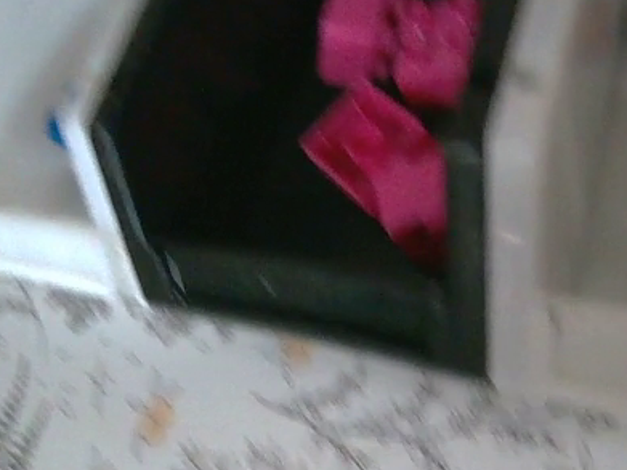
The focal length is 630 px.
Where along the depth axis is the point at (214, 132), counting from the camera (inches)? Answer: approximately 8.6 in
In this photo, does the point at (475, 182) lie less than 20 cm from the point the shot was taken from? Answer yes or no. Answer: yes
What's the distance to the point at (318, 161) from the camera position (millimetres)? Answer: approximately 213 mm
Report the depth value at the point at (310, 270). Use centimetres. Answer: approximately 17.6 cm
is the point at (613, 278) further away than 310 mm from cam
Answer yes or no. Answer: no
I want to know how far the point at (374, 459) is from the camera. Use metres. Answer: approximately 0.190 m
